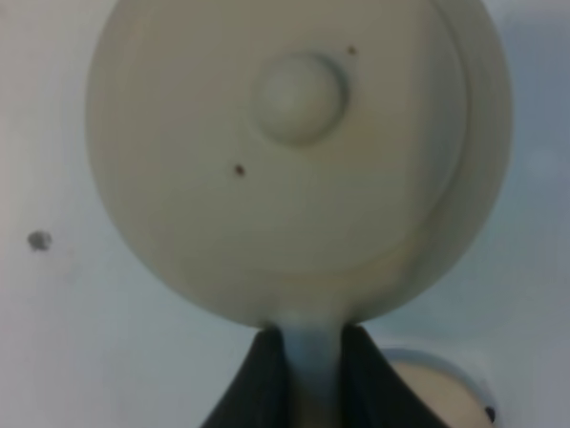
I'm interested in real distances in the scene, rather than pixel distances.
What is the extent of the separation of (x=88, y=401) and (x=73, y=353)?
0.070 ft

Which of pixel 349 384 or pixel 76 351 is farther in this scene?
pixel 76 351

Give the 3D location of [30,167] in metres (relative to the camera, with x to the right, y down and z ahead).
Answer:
(-0.098, -0.018, 0.225)

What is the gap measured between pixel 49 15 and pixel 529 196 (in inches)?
8.36

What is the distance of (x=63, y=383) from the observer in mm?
237

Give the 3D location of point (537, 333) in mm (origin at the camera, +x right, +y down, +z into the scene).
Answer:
(115, 55, 268)

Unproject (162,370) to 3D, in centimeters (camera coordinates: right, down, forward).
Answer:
(-5.1, 6.5, 24.3)

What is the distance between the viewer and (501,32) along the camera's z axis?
25.1 cm

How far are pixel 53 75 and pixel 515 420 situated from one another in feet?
0.809

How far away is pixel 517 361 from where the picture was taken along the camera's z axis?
0.267 metres

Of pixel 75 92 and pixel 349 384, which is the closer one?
pixel 349 384

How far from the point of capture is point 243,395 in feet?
0.297

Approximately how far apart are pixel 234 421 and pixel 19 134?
0.178 m

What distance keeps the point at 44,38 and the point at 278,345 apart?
170 mm

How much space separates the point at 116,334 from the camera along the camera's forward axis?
0.781ft

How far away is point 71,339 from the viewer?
0.772 feet

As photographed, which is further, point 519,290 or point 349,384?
point 519,290

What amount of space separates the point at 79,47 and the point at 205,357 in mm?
134

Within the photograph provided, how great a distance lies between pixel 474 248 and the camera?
0.259 metres

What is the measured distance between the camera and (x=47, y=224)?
0.749ft

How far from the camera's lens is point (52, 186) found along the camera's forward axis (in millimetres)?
227
